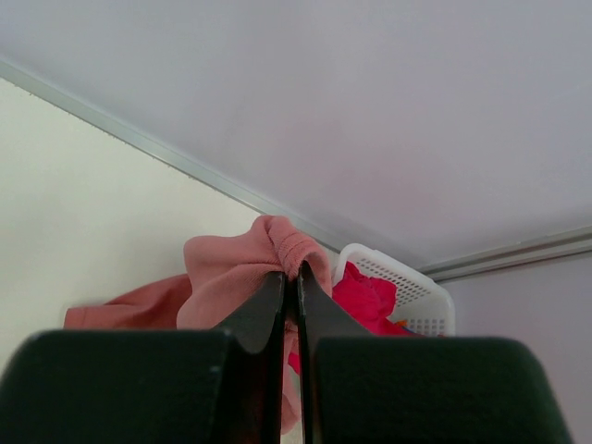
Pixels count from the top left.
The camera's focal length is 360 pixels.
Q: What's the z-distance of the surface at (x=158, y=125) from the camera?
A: Somewhere near 51.7 cm.
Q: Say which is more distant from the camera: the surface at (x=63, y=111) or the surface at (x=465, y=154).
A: Probably the surface at (x=63, y=111).
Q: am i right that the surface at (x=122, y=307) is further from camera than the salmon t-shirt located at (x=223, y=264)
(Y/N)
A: Y
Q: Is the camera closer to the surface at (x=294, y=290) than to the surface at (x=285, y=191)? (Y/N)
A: Y
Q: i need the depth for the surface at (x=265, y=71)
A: Looks like 38.9 cm.
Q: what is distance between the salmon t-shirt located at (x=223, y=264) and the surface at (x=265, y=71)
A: That's roughly 29.3 cm.
